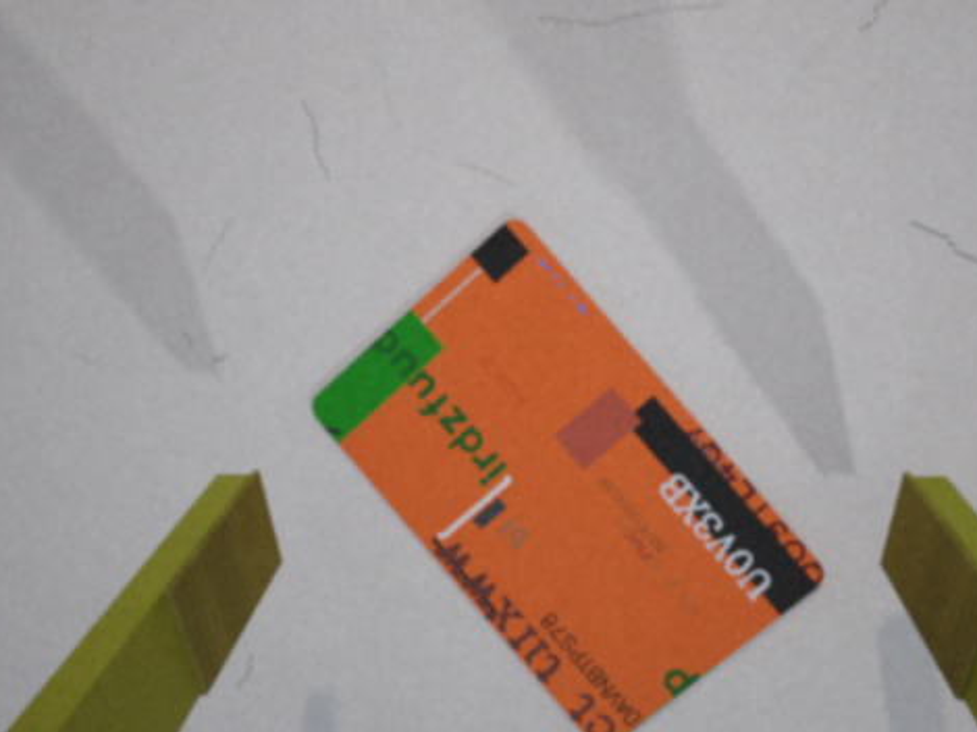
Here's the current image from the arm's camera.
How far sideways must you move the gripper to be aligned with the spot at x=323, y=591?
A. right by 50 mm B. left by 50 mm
B
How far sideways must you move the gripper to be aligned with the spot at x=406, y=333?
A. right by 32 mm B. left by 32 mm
B
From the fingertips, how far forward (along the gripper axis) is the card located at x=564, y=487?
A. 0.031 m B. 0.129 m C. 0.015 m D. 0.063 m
C
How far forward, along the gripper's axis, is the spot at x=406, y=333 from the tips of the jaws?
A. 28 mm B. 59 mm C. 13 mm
A
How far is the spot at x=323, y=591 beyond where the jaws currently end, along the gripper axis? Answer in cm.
1.1 cm.
